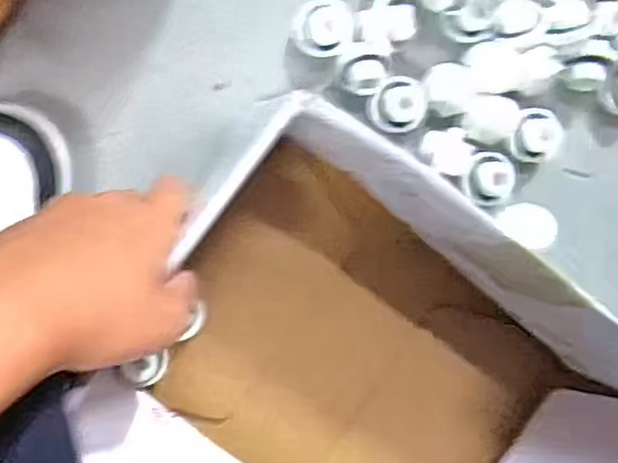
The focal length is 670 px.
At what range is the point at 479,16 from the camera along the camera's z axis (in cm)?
40.5

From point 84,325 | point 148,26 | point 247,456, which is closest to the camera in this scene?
point 84,325

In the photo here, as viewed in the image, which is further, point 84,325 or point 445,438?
point 445,438

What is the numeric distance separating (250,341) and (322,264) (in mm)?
65

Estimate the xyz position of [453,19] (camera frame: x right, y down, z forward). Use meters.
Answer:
(0.084, -0.127, 0.406)

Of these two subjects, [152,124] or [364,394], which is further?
[364,394]

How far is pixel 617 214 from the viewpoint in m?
0.48

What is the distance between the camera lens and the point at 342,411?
438mm

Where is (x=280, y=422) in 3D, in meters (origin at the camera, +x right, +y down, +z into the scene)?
(-0.020, 0.119, 0.427)

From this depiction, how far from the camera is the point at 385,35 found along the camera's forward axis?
1.300 feet

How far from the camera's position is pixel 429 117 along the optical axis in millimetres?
412

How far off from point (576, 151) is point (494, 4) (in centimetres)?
11.5

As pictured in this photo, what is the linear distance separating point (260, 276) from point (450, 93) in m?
0.16

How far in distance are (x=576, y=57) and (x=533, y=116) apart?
44mm

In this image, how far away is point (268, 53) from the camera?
396mm

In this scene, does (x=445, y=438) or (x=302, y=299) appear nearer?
(x=302, y=299)

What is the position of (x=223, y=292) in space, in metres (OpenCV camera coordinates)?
(-0.053, 0.037, 0.402)

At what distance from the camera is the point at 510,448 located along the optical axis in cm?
46.1

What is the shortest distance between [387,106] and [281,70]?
6.7 centimetres

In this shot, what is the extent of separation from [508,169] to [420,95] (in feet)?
0.24

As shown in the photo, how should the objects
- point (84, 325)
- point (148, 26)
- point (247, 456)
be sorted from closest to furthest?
point (84, 325), point (148, 26), point (247, 456)

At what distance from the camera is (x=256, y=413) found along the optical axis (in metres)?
0.42

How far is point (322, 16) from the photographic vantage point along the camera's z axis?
384 mm
